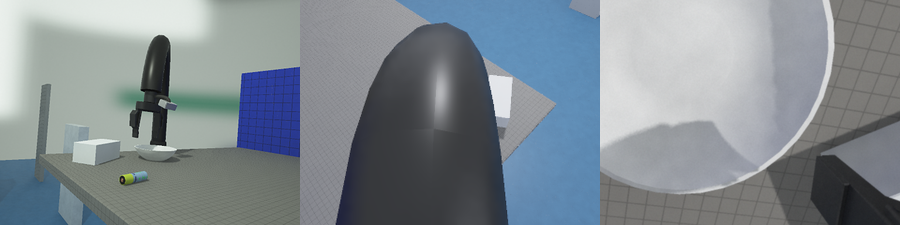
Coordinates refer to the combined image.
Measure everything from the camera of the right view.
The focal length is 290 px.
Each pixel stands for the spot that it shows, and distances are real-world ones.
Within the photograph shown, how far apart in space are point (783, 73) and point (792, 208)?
0.398 feet

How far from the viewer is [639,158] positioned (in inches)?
6.49

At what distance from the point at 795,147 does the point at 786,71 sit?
7.0cm

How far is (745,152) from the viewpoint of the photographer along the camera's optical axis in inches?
7.06

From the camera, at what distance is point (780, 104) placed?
7.05 inches

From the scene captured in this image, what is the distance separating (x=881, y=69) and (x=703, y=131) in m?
0.13

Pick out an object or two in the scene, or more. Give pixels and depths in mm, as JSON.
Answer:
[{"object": "bowl", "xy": [680, 55], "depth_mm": 172}]

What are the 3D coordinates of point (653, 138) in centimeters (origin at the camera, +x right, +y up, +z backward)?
(-6.2, -1.7, -17.5)

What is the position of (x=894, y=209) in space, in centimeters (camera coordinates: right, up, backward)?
(4.3, -3.0, -10.0)

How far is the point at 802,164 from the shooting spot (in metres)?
0.23

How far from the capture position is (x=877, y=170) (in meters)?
0.20

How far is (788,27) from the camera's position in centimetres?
16.6

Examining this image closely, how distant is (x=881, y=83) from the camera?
0.22 meters

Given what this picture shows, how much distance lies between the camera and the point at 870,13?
7.85 inches
